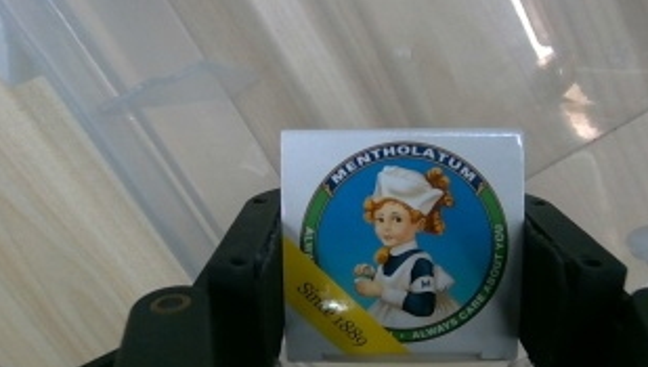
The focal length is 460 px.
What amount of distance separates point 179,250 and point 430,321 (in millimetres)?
140

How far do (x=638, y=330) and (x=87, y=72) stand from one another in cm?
19.3

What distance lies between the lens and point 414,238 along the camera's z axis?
82mm

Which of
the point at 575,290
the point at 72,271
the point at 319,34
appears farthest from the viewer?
the point at 72,271

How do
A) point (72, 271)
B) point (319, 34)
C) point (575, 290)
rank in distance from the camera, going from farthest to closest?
point (72, 271)
point (319, 34)
point (575, 290)

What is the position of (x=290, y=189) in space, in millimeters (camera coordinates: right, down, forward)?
(-6, 1, 86)

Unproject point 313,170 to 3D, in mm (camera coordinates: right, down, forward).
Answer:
(-2, -2, 85)

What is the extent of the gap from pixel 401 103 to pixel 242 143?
0.067 metres

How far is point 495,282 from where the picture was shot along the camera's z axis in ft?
0.272

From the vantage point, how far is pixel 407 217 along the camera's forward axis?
0.270 ft

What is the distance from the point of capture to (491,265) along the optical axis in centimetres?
8.3

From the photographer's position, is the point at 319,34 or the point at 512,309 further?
the point at 319,34

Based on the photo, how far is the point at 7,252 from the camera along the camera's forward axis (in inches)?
7.81

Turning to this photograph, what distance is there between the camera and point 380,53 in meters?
0.181

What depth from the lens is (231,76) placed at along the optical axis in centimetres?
18.3

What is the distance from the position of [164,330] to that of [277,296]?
0.024 m

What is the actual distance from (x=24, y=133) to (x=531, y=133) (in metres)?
0.205

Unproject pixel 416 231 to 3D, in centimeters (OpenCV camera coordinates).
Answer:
(1.7, 0.9, 8.2)

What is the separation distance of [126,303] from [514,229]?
6.95 inches

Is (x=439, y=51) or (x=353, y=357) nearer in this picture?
(x=353, y=357)

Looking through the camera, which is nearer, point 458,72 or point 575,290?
point 575,290

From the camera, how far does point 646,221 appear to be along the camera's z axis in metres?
0.195

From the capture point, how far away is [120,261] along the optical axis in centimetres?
19.9
